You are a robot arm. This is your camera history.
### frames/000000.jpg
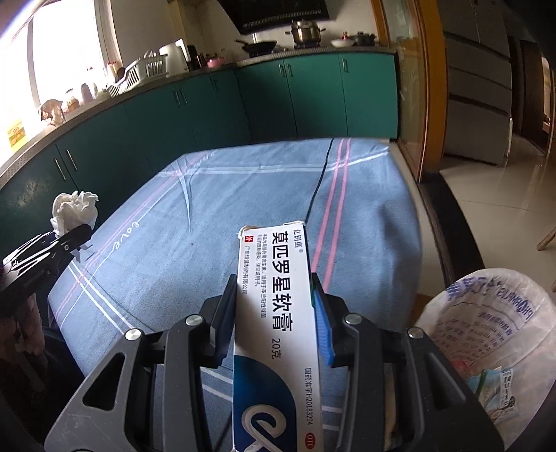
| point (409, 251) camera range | 7.2 inches. |
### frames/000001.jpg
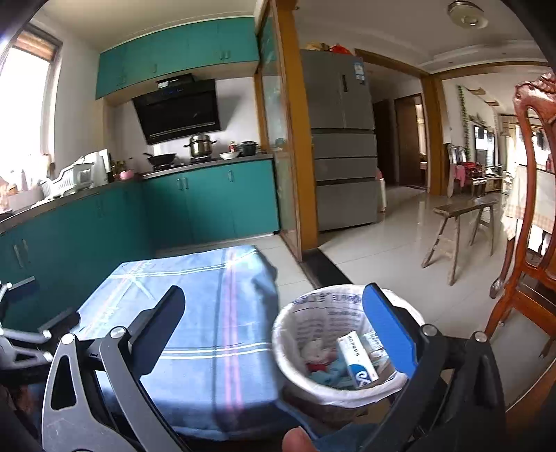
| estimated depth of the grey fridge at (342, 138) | 71.7 inches. |
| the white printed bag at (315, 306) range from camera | 17.6 inches. |
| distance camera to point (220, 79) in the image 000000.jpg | 50.3 inches. |
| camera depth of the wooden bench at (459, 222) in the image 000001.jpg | 36.2 inches. |
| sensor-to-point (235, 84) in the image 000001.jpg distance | 82.7 inches. |
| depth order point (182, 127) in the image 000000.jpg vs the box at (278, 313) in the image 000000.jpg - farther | Point (182, 127) in the image 000000.jpg. |
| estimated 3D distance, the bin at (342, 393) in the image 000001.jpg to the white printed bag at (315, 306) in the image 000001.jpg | 9.6 inches. |
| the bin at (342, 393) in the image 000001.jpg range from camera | 8.2 inches. |
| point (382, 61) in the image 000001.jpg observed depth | 92.3 inches. |
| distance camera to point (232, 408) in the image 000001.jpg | 7.9 inches. |
